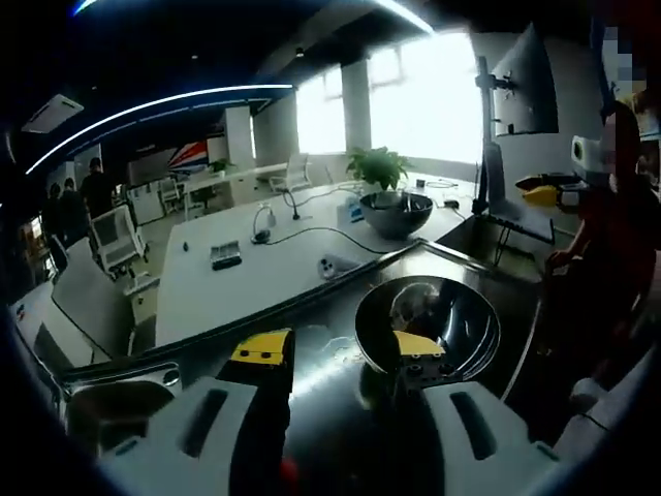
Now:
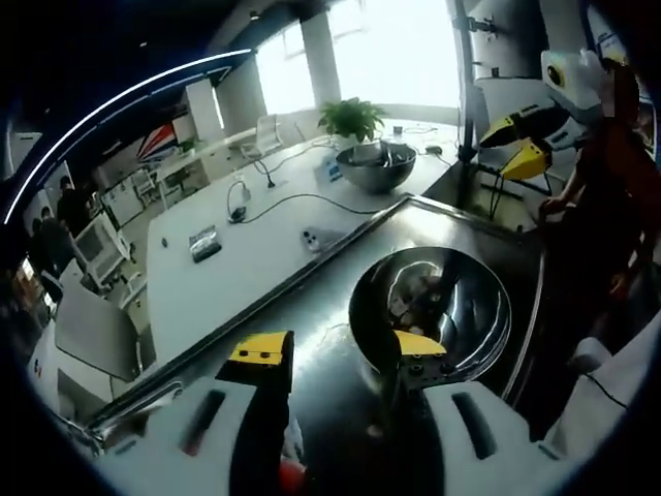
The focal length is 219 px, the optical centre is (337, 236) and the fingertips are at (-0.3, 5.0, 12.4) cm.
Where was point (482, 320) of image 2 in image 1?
[473, 334]
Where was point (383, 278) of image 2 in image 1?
[387, 298]
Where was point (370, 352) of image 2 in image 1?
[371, 354]
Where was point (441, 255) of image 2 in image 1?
[442, 282]
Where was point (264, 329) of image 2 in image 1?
[270, 332]
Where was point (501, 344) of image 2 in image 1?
[491, 351]
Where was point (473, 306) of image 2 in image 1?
[465, 326]
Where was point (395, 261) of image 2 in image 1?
[401, 284]
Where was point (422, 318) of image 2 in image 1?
[421, 332]
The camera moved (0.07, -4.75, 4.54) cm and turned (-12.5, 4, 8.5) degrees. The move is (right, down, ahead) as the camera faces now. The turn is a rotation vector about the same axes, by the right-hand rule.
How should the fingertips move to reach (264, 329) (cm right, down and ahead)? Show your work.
Same point in image 1: (270, 332)
Lens distortion: small
Corrected for the turn = (270, 332) rotated by (12.5, -4, -8.5) degrees = (269, 290)
Disparity in y = 290 − 329 = -39 px
Pixels from centre = 290 − 236 = 54 px
Depth = (focal length × move down − pixels from centre × move ahead) ÷ disparity = (219 × (-4.75) − 54 × 4.54) ÷ (-39) = (-1040.25 − 245.16) ÷ (-39) = -1285.41 ÷ (-39) = 33.0 cm
Right of the camera ≈ -12.2 cm
Down from the camera ≈ 15.6 cm
From the fingertips = (right, down, depth) − fingertips = (-12.2, 15.6, 33.0) − (-0.3, 5.0, 12.4) = (-11.9, 10.6, 20.6) cm
Would closing now pinch that exact spot? no
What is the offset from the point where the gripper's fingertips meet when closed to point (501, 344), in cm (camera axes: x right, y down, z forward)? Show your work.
Same point in image 1: (491, 351)
Lens distortion: too large to triangulate
Depth ≈ 15.6 cm
Right of the camera ≈ 16.9 cm
Down from the camera ≈ 11.1 cm
From the fingertips = (right, down, depth) − fingertips = (16.9, 11.1, 15.6) − (-0.3, 5.0, 12.4) = (17.2, 6.1, 3.2) cm
Would closing now pinch that exact spot? no
